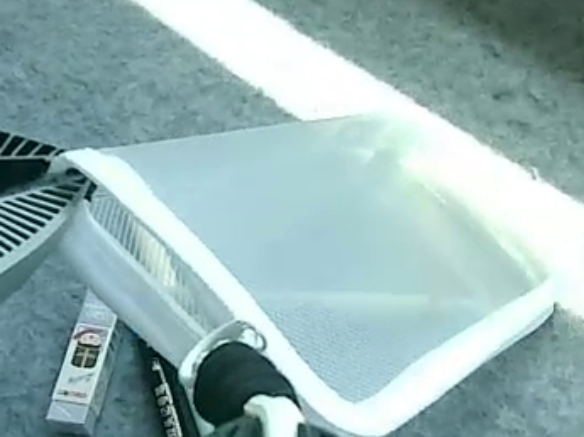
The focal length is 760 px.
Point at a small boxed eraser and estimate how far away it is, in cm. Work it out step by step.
Location: (82, 381)
Edge pixels: (65, 358), (108, 372)
Apparent size = √((108 − 65)² + (372 − 358)²) = 45 px
Real size ≈ 1.8 cm
Distance = focal length × real size ÷ apparent size = 760 × 1.8 ÷ 45 = 30.4 cm
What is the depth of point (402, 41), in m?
0.435
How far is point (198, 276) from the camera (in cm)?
20.7
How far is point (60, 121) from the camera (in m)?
0.383
